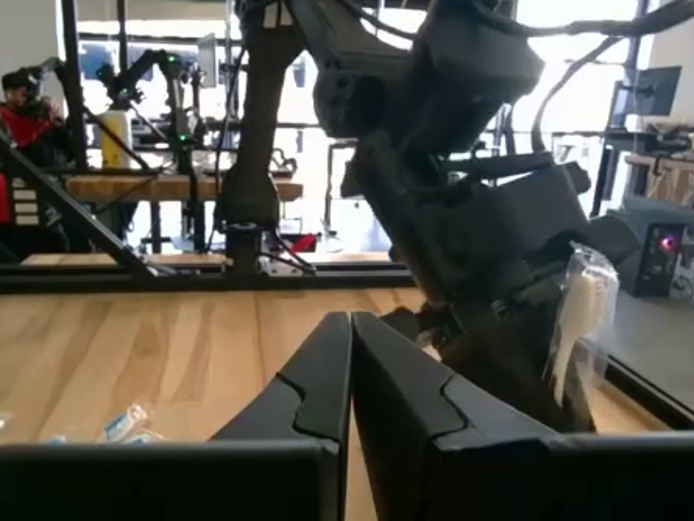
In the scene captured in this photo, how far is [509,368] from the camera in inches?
10.20

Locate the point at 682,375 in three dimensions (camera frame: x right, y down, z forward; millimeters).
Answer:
(1435, 492, 2278)

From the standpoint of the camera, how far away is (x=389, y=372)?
77 millimetres

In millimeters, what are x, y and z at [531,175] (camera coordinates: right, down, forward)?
(96, -45, 272)

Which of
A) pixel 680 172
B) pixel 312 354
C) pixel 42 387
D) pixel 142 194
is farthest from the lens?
pixel 680 172

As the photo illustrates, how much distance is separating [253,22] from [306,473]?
1.788ft

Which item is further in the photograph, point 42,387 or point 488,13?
point 42,387

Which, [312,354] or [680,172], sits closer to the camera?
[312,354]

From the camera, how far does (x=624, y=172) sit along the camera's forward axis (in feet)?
12.284

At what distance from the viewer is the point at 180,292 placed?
691mm

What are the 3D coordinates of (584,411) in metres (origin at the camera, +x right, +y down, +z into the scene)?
(0.114, 0.072, 0.253)

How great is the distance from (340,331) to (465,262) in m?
0.189

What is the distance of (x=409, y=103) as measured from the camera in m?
0.283

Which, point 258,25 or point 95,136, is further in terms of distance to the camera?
point 95,136

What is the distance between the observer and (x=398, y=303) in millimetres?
704

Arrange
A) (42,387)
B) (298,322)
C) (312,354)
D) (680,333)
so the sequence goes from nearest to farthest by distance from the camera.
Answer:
(312,354) → (42,387) → (298,322) → (680,333)

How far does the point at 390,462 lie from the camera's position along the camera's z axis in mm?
76

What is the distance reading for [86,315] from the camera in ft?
1.969

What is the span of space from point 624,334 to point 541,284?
273.3cm

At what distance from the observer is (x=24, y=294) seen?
0.650m

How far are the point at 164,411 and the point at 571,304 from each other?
0.337 metres

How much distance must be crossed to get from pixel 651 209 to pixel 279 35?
3.288 metres

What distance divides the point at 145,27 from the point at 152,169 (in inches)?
100.87
